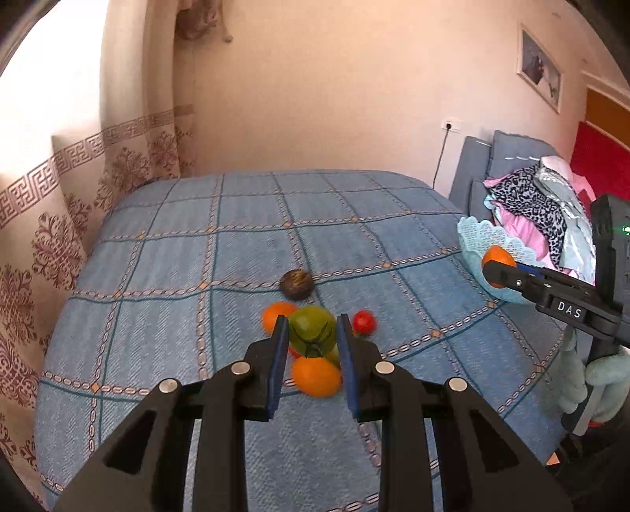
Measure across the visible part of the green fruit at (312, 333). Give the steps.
Actual span ≈ 2.8 cm
Edge pixels: (312, 305), (312, 357)
Span in pixels = 357 − 305 = 52 px
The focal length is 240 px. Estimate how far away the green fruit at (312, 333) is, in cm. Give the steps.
Distance = focal length × actual span / span in pixels = 240 × 2.8 / 52 = 12.9 cm
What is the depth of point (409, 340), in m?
0.247
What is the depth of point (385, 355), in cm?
23.2
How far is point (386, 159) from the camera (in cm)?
132.4
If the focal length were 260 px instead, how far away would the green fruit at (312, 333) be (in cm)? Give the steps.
Distance = focal length × actual span / span in pixels = 260 × 2.8 / 52 = 14.0 cm
